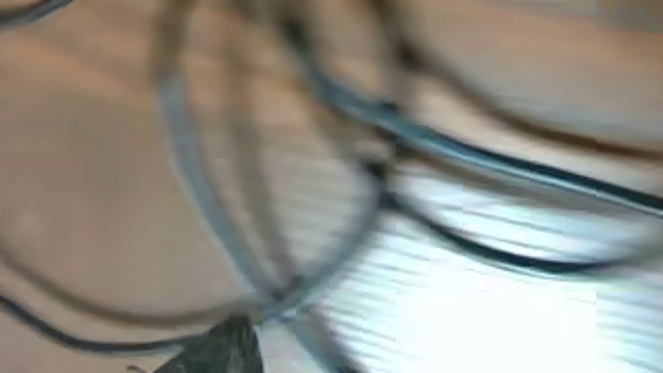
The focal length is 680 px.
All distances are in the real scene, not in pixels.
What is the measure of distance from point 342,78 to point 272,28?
0.087ft

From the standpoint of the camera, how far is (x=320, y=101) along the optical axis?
197 mm

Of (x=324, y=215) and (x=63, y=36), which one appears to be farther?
(x=63, y=36)

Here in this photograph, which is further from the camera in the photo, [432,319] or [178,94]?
[178,94]

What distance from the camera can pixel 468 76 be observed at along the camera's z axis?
17.3cm

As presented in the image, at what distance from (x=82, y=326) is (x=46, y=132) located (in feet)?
0.238

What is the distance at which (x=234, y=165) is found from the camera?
219mm

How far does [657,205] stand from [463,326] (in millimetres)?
65

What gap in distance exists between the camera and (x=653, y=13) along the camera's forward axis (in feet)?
0.477

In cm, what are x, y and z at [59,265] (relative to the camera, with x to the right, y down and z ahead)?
(-9.7, 2.8, 27.1)

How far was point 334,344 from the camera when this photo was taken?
21.7 cm

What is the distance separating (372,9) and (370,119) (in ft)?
0.100

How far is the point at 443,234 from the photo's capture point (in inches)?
7.40

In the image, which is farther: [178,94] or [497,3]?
[178,94]

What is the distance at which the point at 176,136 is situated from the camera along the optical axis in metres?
0.228

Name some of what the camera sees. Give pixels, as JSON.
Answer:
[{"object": "cable", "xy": [524, 176]}]

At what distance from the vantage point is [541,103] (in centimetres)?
16.5

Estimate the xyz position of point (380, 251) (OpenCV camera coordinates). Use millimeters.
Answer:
(15, 19, 200)
